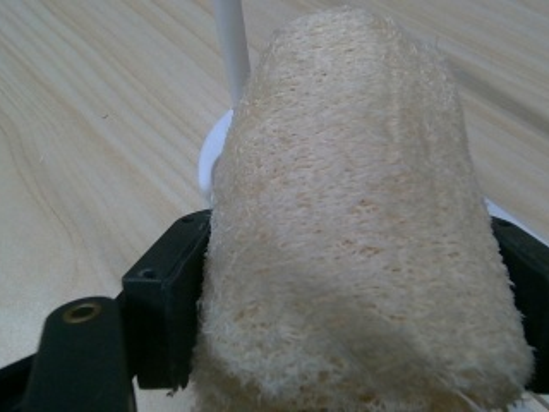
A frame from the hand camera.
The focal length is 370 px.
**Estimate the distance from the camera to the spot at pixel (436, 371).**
~43 millimeters

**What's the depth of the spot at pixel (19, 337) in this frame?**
~119 millimeters

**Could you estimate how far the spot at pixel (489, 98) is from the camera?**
~153 millimeters

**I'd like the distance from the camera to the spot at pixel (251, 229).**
~57 millimeters

